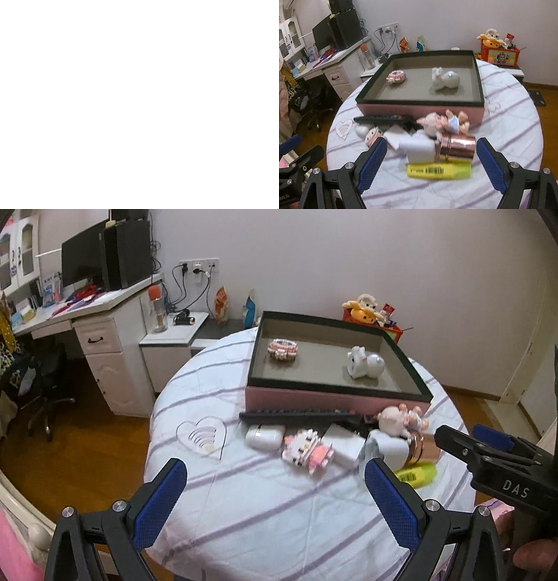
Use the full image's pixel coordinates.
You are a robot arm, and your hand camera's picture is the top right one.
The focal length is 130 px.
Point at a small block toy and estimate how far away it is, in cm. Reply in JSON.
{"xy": [396, 77], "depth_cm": 36.0}
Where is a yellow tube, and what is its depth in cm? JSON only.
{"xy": [439, 169], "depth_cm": 18.3}
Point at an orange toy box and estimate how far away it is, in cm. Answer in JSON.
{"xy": [500, 55], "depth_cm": 90.5}
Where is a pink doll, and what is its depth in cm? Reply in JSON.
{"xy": [443, 123], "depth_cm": 20.0}
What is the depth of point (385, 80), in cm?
39.3
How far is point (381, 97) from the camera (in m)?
0.347
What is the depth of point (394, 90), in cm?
35.9
